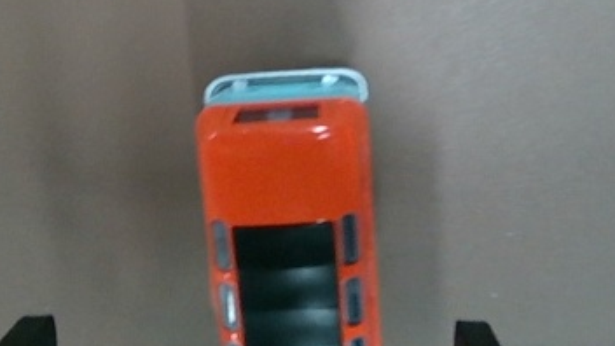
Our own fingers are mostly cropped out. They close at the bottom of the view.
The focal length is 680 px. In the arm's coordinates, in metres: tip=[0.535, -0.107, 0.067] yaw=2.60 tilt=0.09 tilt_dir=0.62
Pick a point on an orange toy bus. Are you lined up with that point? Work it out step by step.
Orange toy bus: at (285, 158)
Where the gripper would land: (266, 310)
Error right in the image ≈ 0.005 m
Error up in the image ≈ 0.042 m
Image right, in the arm's axes = (cos(yaw), sin(yaw)) = (cos(2.60), sin(2.60)) = (-0.857, 0.516)
Image up, in the arm's axes = (-sin(yaw), cos(yaw)) = (-0.516, -0.857)
Move = error right × image right + error up × image up = 0.005 × (-0.857, 0.516) + 0.042 × (-0.516, -0.857) = (-0.026, -0.033) m
Goal = tip + move = (0.535, -0.107) + (-0.026, -0.033) = (0.509, -0.140) m
Distance to move = √((-0.026)² + (-0.033)²) = 0.042 m
Lined up (within 0.02 m)? 0.042 ≥ 0.02, so no
